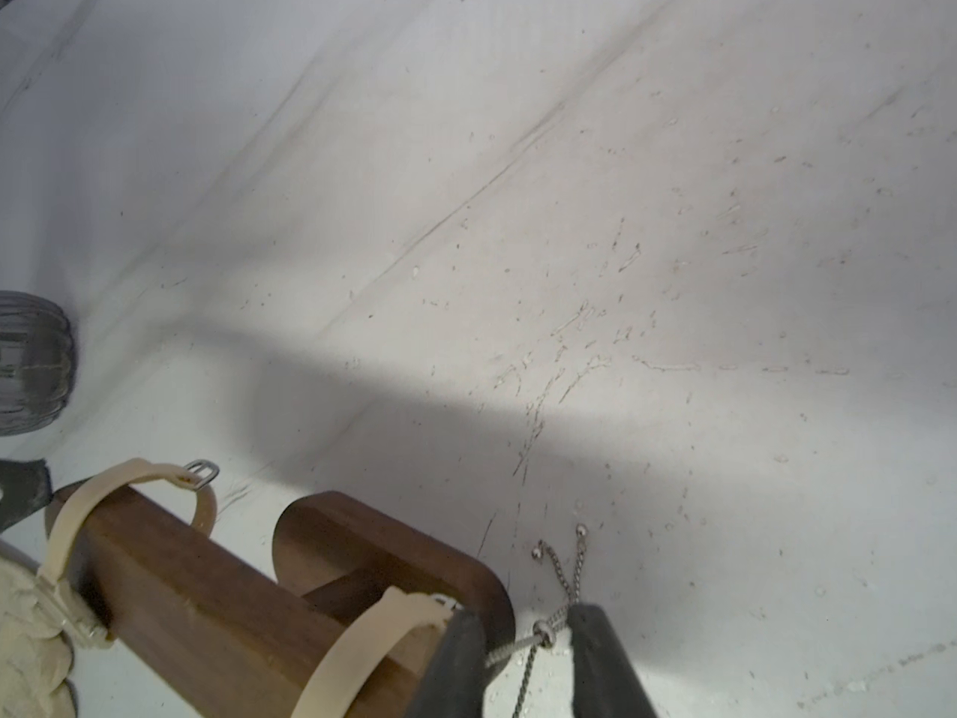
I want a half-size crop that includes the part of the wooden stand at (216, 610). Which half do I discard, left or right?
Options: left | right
right
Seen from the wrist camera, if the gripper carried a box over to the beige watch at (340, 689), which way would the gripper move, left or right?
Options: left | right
left
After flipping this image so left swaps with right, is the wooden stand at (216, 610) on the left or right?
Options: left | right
right
